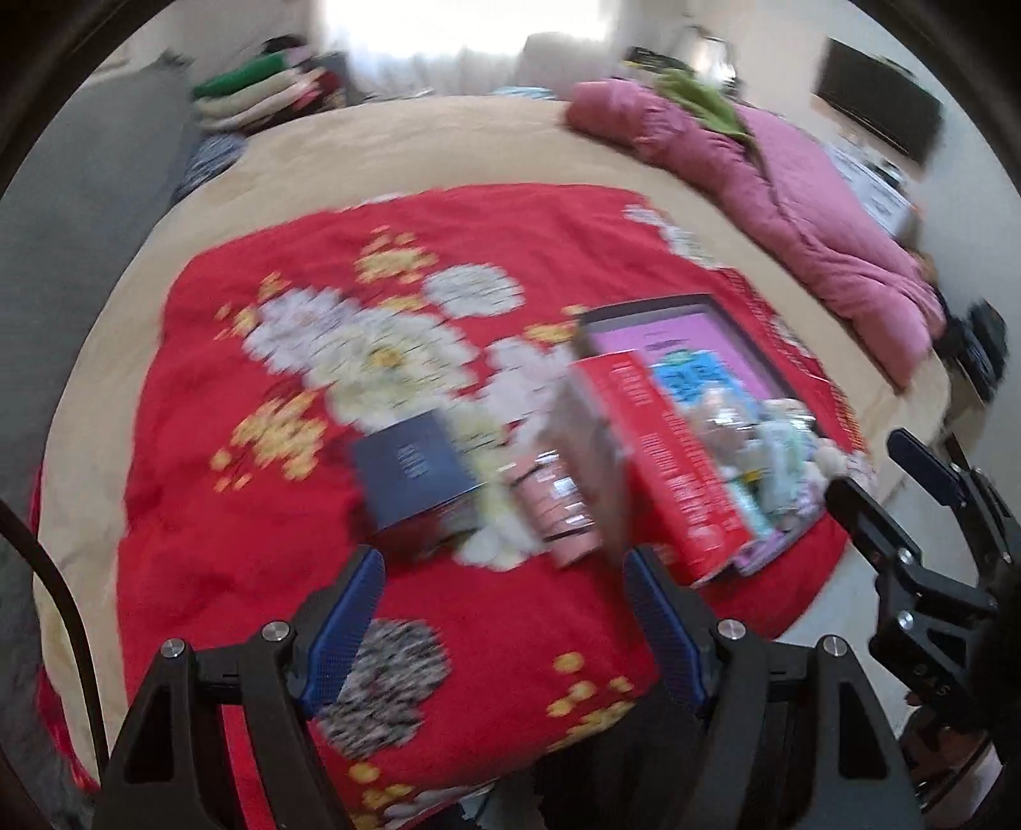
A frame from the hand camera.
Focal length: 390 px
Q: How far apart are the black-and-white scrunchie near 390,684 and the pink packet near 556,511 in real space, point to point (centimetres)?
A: Approximately 17.4 centimetres.
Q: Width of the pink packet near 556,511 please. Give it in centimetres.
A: Approximately 4.7 centimetres.
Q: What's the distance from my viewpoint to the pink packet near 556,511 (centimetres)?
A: Approximately 29.3 centimetres.
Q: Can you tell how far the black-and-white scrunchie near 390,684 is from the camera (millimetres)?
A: Approximately 217 millimetres.
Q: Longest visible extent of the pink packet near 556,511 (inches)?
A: Approximately 3.7 inches.
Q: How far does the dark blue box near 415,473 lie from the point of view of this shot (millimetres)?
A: Approximately 258 millimetres.
